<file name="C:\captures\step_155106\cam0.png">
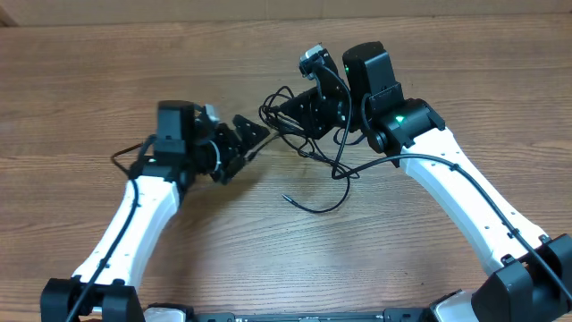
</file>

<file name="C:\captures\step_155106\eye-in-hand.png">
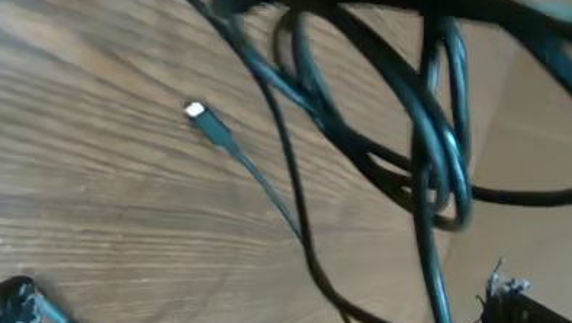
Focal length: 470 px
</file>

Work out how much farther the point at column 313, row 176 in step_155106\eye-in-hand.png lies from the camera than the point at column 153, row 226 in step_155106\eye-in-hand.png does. Roughly 136 millimetres farther from the camera.
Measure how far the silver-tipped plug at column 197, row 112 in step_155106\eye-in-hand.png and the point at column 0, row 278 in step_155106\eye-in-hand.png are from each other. I get 125 millimetres.
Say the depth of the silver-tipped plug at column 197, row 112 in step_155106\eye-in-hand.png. Around 266 millimetres.
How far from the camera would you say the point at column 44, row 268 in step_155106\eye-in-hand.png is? It's about 216 millimetres away.
